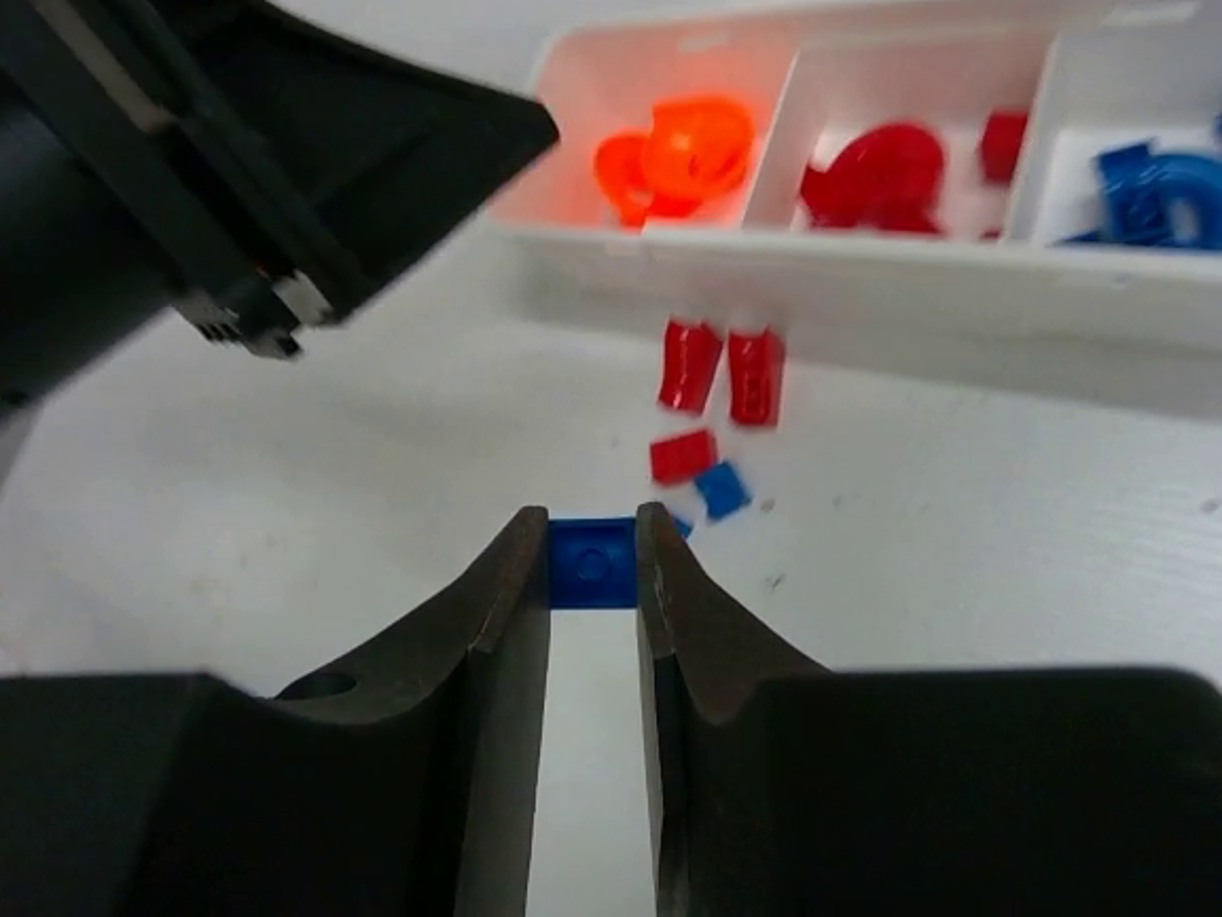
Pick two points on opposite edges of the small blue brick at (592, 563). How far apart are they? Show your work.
Real size ≈ 1.5 cm
Endpoints: (592, 519), (592, 608)
Size in pixels = 608 - 519 = 89 px
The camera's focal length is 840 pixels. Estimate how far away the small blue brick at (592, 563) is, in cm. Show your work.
Depth = focal length × real size / size in pixels = 840 × 1.5 / 89 = 14.2 cm
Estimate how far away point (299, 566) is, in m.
0.395
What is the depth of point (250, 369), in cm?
46.8
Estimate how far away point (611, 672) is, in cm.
30.0
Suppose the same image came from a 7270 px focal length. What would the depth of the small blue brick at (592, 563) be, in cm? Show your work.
Depth = focal length × real size / size in pixels = 7270 × 1.5 / 89 = 122.5 cm
